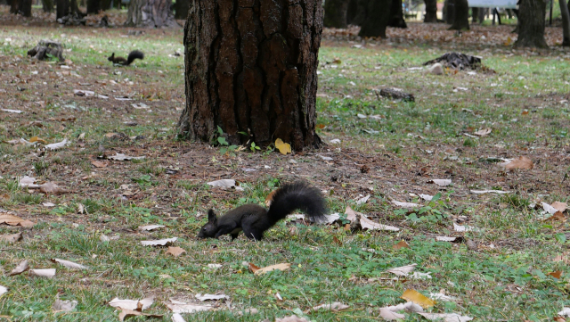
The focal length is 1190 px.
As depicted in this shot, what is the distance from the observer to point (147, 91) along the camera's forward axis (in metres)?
19.8

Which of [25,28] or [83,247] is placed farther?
[25,28]

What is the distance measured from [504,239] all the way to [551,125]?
343 inches

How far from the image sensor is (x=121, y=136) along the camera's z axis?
43.2ft

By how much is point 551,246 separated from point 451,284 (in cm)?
163

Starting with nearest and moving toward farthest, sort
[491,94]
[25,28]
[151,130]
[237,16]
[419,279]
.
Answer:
[419,279] → [237,16] → [151,130] → [491,94] → [25,28]

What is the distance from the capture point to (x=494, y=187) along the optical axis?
11141 mm

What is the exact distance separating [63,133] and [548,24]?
57705 millimetres

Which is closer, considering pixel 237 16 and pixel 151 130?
pixel 237 16

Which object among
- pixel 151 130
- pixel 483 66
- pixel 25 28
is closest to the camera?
pixel 151 130

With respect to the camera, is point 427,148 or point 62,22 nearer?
point 427,148

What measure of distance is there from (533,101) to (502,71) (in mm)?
8496

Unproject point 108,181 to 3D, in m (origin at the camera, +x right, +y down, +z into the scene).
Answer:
(-1.54, 0.18, 10.35)

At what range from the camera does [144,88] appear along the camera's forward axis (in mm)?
20422

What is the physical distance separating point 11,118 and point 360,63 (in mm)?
17959

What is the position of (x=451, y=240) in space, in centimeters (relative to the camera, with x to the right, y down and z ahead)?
(119, 56, 846)

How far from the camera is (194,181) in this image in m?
10.6

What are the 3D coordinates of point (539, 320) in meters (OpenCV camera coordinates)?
(1.23, 0.77, 5.74)

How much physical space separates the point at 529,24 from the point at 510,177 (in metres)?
30.0

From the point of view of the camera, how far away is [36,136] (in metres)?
13.1

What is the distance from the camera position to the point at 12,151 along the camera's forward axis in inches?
461

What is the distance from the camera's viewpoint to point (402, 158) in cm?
1309

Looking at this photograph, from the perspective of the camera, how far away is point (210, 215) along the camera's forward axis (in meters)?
8.49
